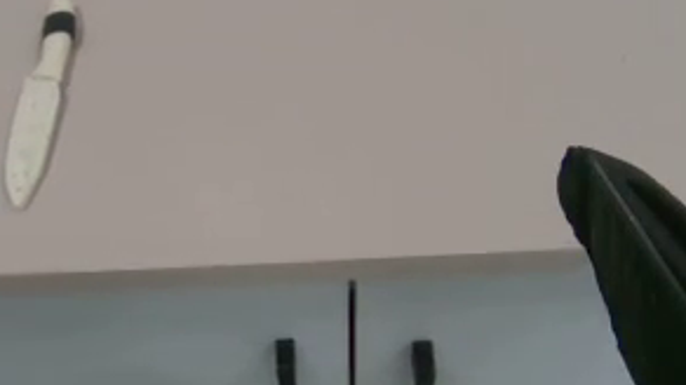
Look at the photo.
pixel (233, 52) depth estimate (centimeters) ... 53
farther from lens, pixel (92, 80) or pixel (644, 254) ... pixel (92, 80)
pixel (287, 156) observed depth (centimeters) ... 46
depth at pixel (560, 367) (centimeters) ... 52
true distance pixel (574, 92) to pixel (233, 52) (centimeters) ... 22
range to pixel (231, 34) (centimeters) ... 54
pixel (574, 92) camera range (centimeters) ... 49
